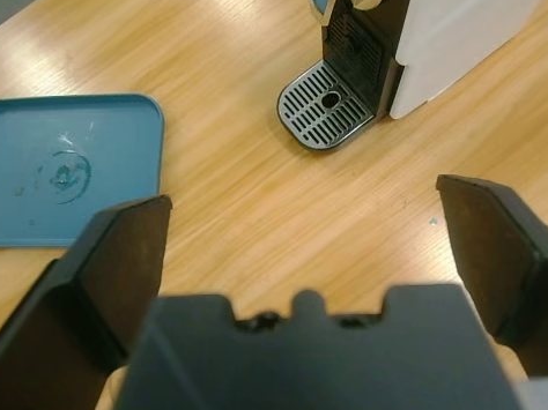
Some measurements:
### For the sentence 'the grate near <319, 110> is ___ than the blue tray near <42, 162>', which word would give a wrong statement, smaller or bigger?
bigger

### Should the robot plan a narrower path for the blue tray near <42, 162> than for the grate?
no

